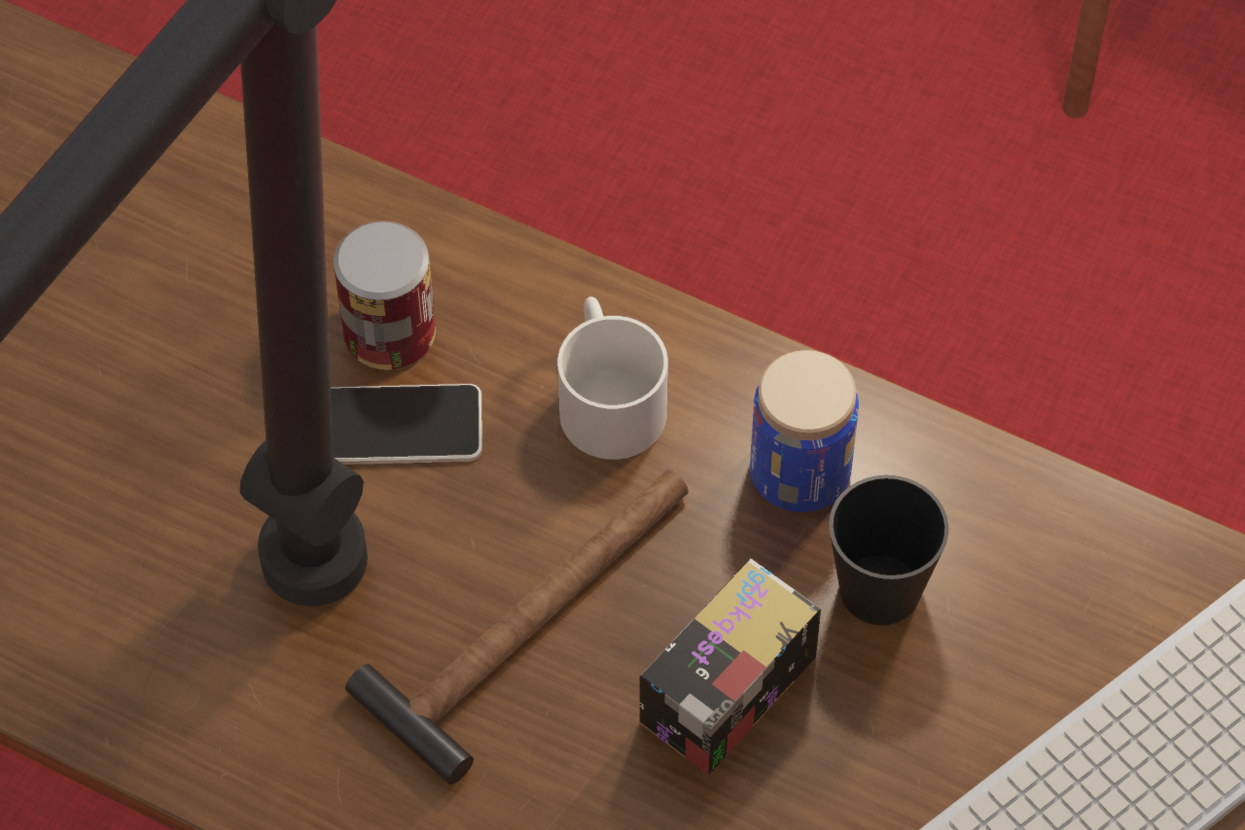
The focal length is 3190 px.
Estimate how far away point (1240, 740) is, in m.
2.359
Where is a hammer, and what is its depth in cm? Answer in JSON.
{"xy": [505, 637], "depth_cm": 239.7}
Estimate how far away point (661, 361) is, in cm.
248.1
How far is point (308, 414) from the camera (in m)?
2.249
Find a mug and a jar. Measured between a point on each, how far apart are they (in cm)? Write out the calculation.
Mug: pixel (612, 385), depth ≈ 253.7 cm
Jar: pixel (803, 431), depth ≈ 237.8 cm
Gap across the image ≈ 14.8 cm
Depth gap = 253.7 − 237.8 = 15.9 cm
Distance = √(gap across the image² + depth gap²) = √(14.8² + 15.9²) = 21.7 cm
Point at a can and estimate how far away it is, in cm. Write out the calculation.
Location: (385, 294)
Edge pixels: (376, 221), (394, 370)
Apparent span = √((394 − 376)² + (370 − 221)²) = 150 px
Actual span ≈ 12.5 cm
Depth = focal length × actual span ÷ apparent span = 3190 × 12.5 ÷ 150 = 265.8 cm
